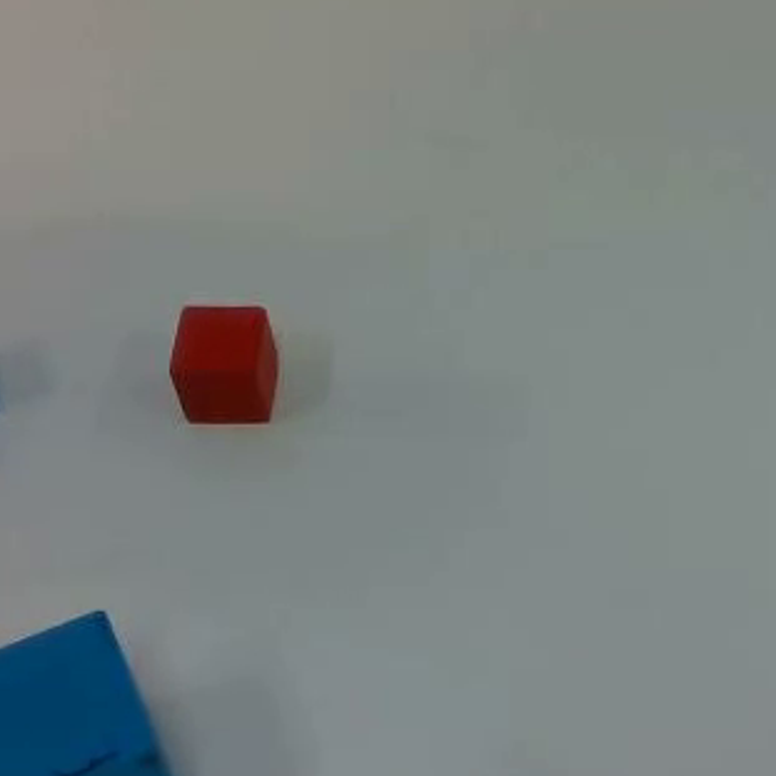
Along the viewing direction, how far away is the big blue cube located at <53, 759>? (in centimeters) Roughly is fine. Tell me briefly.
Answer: About 38 centimetres from the camera.
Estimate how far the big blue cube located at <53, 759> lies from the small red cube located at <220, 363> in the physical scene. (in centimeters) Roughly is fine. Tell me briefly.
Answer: 16 centimetres
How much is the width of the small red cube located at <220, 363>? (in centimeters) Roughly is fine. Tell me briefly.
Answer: Roughly 4 centimetres.
